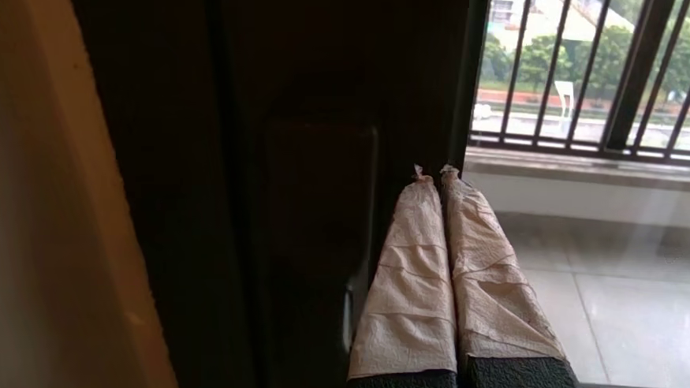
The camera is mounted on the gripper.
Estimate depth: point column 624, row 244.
About 1.90 m from the camera.

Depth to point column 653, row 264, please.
1.80 m, roughly.

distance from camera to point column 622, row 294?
1.68 m.

